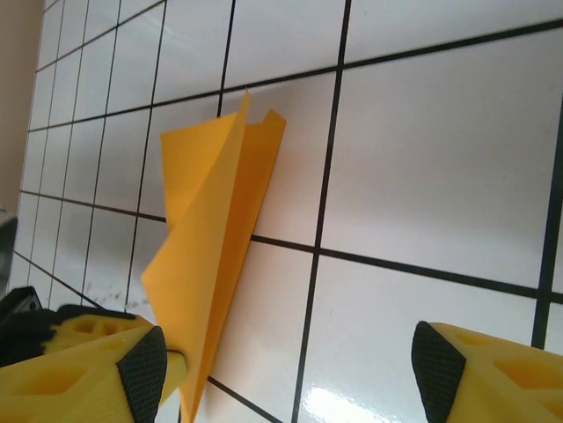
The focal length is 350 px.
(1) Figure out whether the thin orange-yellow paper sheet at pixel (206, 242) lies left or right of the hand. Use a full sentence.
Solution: Horizontally, the thin orange-yellow paper sheet at pixel (206, 242) is offset from the gripper to the left.
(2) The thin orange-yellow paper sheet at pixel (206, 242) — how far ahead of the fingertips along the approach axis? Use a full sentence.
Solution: Measured along the approach axis, the fingertips are short of the thin orange-yellow paper sheet at pixel (206, 242) by 3.0 in.
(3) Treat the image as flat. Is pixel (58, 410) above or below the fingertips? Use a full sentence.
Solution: In the image, pixel (58, 410) is below the fingertips.
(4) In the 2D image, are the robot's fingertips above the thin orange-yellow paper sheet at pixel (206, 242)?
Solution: No.
